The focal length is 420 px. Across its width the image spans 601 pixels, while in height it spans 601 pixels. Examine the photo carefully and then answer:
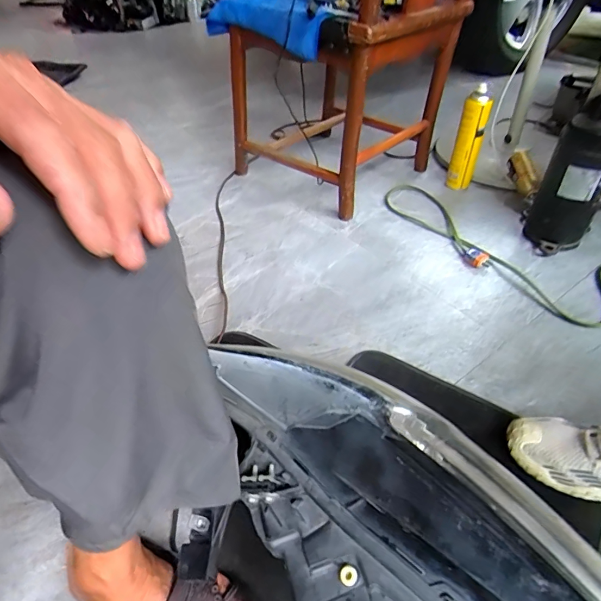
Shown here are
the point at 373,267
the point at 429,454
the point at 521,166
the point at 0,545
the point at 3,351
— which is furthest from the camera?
the point at 521,166

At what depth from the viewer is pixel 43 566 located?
1.661 feet

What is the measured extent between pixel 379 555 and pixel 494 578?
8.8 centimetres

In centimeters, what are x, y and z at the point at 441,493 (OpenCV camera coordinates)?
(12.4, 16.9, 36.7)

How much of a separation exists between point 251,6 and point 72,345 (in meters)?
0.94

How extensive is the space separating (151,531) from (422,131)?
110.7cm

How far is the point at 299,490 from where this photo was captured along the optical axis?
1.269 feet

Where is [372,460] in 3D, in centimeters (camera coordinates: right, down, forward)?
(6.7, 15.0, 39.1)

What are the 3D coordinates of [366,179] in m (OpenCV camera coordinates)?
(0.192, -0.353, 1.213)

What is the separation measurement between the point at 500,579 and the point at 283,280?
65.8cm

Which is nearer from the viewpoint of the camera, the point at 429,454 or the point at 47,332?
the point at 47,332

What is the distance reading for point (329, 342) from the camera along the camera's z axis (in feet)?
2.52

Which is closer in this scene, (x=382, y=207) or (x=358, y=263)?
(x=358, y=263)

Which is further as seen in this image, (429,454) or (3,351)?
(429,454)

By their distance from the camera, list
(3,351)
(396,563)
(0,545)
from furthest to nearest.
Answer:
(0,545), (396,563), (3,351)

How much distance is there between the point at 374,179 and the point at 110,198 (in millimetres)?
1102

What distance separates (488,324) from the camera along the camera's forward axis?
784mm

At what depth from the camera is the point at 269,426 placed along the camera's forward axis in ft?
1.41

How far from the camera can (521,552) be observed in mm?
335

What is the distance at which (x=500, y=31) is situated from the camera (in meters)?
1.54

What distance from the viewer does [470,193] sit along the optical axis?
44.86 inches

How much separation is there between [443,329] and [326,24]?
2.099 feet

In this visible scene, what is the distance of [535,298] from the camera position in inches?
32.55
